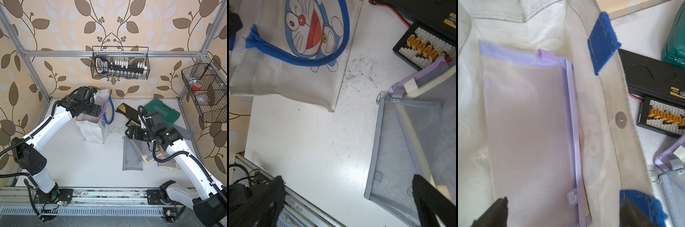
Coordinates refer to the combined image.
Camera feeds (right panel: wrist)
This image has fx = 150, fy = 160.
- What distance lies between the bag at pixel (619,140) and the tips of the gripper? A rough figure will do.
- Looks like 3 in.
